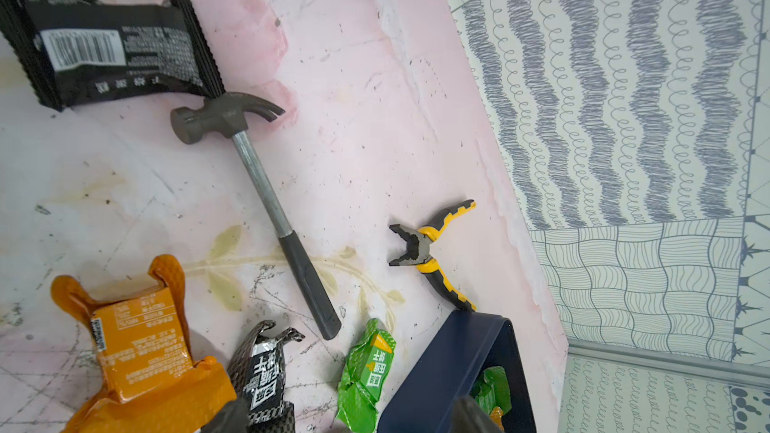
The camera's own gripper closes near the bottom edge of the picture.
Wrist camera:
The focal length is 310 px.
Prompt: lateral offset of the black packet at pixel 96,52 from the gripper fingers?
[A] left by 11 cm
[B] right by 11 cm
Response: [A] left by 11 cm

Prompt: Does the extended centerline of the gripper come within 4.8 cm of the green cookie packet at pixel 369,359?
[A] Yes
[B] No
Response: [B] No

Prompt: Tell me the sideways offset of the pliers at pixel 420,237 relative to the end effector.
[A] right by 7 cm
[B] left by 7 cm
Response: [A] right by 7 cm

Prompt: How far in the gripper's pointing direction does the black packet at pixel 96,52 lie beyond the fingertips?
[A] 18 cm
[B] 9 cm
Response: [B] 9 cm

Prompt: 7 cm forward along the gripper axis — would that still leave it short of the green cookie packet at pixel 369,359?
[A] Yes
[B] No
Response: [A] Yes

Prompt: how far do the fingers have to go forward to get to the pliers at pixel 420,237
[A] 14 cm
[B] 32 cm
[C] 50 cm
[D] 21 cm
Response: [D] 21 cm

